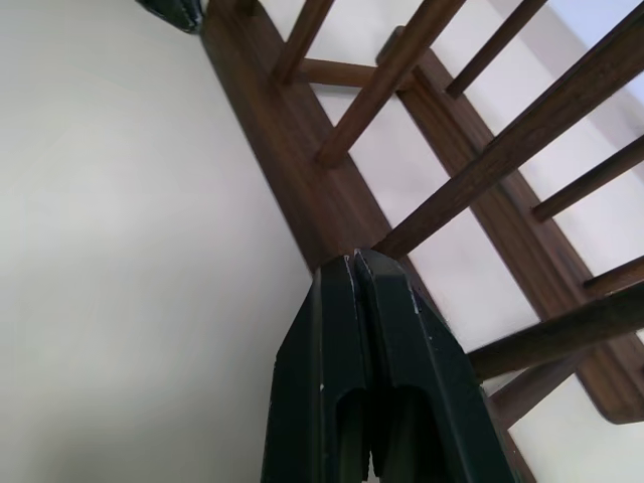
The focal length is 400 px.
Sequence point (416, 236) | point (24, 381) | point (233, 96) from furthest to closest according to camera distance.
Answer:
point (233, 96) > point (416, 236) > point (24, 381)

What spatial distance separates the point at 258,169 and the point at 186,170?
25 mm

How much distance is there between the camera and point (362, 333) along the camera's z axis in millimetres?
67

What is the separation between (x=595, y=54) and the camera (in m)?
0.070

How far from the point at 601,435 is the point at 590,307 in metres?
0.116

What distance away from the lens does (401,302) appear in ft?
0.228

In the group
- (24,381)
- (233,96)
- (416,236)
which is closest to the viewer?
(24,381)

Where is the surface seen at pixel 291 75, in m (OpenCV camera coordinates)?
(-0.009, -0.062, 0.149)

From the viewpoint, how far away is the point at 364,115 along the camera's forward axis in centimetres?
12.1

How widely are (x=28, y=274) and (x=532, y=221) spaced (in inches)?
7.61

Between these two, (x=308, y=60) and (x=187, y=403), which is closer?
(x=187, y=403)

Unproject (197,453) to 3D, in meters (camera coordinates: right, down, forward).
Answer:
(-0.026, 0.047, 0.086)

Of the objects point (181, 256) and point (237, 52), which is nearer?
point (181, 256)

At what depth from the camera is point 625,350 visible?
0.520ft

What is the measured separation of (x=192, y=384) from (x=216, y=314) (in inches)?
0.73

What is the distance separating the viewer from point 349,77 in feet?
0.603

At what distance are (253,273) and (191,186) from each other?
0.109 ft

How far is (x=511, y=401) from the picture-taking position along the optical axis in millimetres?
129

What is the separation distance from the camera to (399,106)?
0.212m

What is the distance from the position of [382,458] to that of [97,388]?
6.2cm

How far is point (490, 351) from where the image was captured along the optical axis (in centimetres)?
8.9

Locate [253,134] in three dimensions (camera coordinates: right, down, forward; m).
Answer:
(-0.023, -0.038, 0.142)

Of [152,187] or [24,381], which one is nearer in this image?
[24,381]
